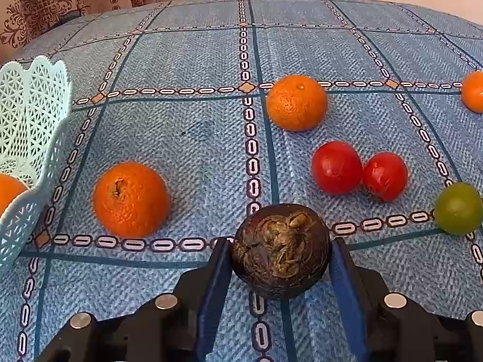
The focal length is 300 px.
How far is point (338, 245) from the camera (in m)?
0.112
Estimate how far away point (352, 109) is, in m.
0.217
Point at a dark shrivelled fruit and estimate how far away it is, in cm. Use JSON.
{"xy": [280, 252], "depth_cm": 10.6}
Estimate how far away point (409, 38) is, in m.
0.313
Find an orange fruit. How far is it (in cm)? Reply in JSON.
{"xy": [131, 198], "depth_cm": 12.2}
